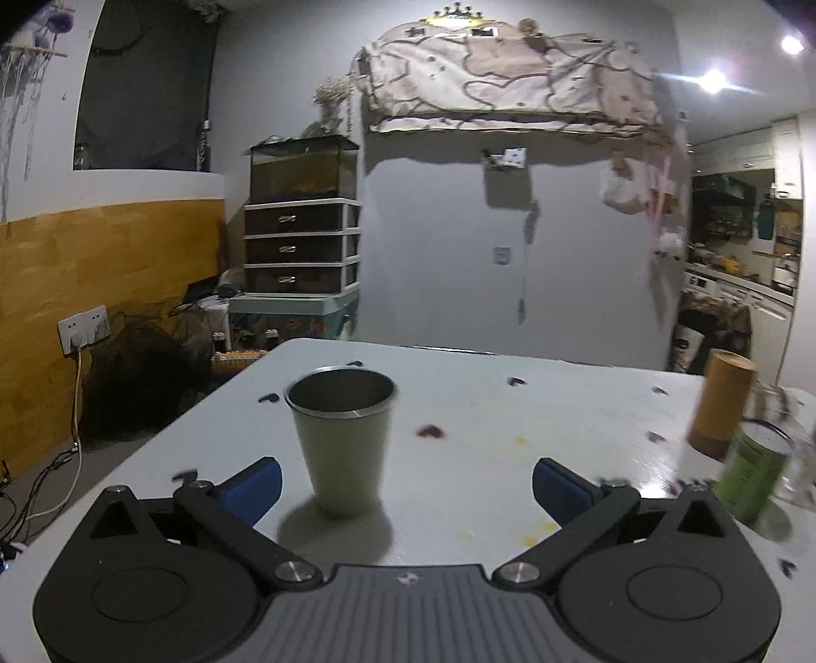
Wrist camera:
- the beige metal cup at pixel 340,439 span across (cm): 6.6
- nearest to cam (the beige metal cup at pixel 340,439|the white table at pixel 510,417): beige metal cup
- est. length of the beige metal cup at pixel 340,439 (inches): 4.5
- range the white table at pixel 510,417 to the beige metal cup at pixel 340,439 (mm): 258
